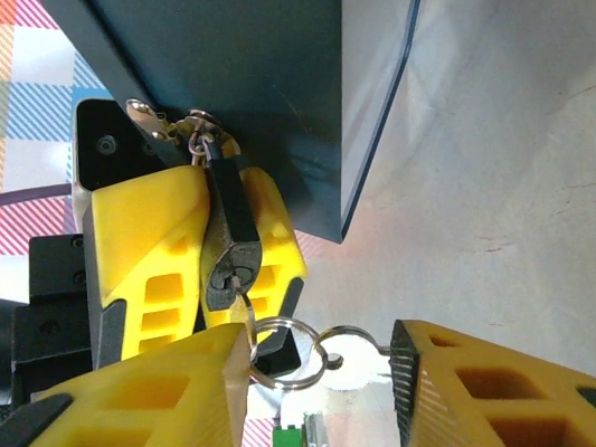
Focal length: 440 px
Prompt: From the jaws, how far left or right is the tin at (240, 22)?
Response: left by 17 millimetres

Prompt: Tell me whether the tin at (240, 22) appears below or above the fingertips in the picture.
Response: above

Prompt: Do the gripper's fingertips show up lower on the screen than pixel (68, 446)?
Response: no

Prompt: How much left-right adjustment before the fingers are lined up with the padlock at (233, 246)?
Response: left by 20 millimetres

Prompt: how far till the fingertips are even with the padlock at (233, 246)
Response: 18 millimetres

